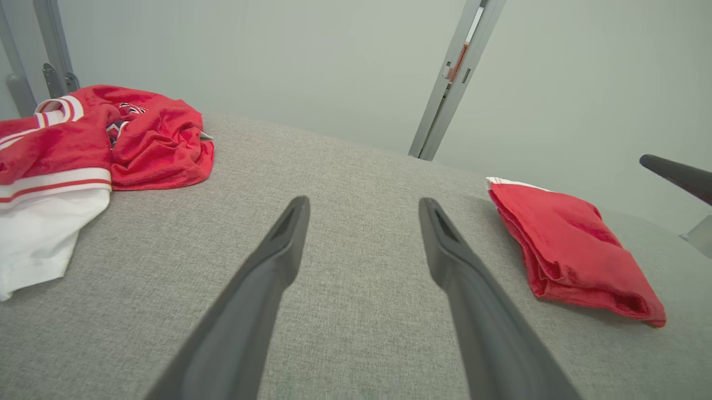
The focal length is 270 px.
pixel (350, 256) camera depth:
24 cm
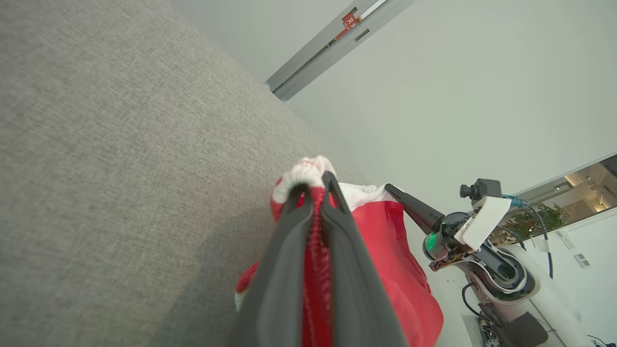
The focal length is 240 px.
pixel (141, 308) camera depth:
9 cm
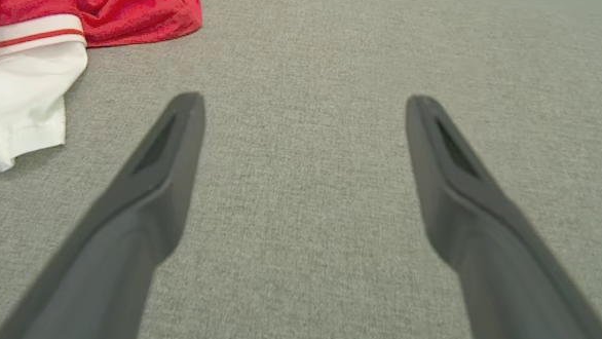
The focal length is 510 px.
pixel (575, 13) camera depth:
44 cm
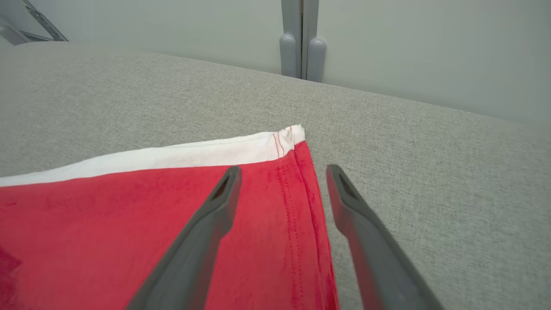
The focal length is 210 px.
pixel (217, 211) camera depth:
8 cm
